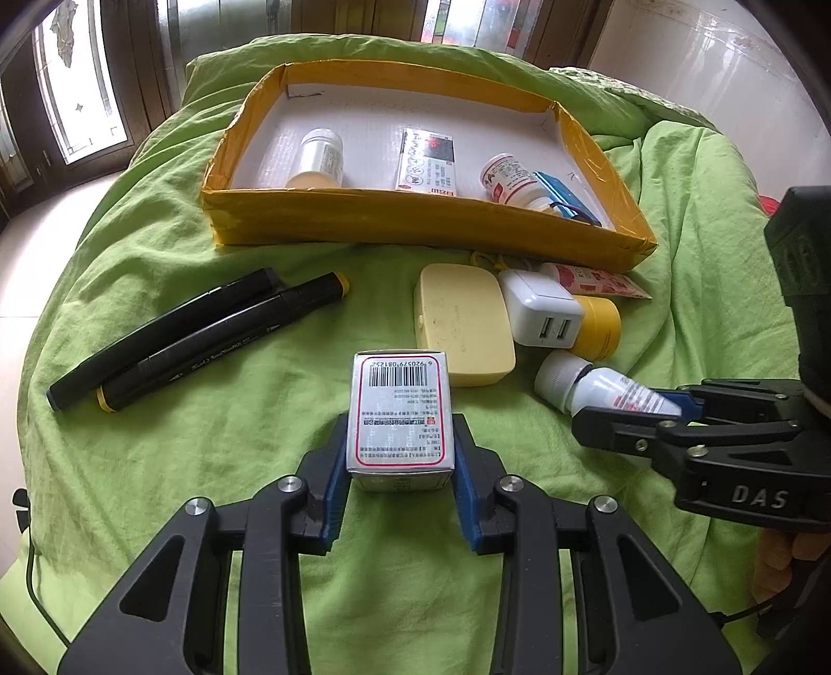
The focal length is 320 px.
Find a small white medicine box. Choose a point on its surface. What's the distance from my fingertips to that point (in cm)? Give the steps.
Where the fingertips would meet: pixel (399, 425), depth: about 13.1 cm
Small white medicine box: pixel (400, 410), depth: about 10.3 cm
Ahead = object depth - fingertip depth = 10.3 - 13.1 = -2.8 cm
Right of the fingertips: about 0.0 cm
Down from the fingertips: about -1.2 cm
Straight-line distance = sqrt(ahead^2 + right^2 + down^2) = sqrt((-2.8)^2 + 0.0^2 + (-1.2)^2) = 3.0 cm
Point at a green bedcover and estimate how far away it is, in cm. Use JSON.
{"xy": [260, 442], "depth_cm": 12.0}
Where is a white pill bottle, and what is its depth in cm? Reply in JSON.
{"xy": [598, 390], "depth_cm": 12.8}
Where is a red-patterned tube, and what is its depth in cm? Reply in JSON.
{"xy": [598, 281], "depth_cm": 18.2}
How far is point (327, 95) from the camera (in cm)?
25.2
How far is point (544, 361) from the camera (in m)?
0.15
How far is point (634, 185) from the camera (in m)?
0.26
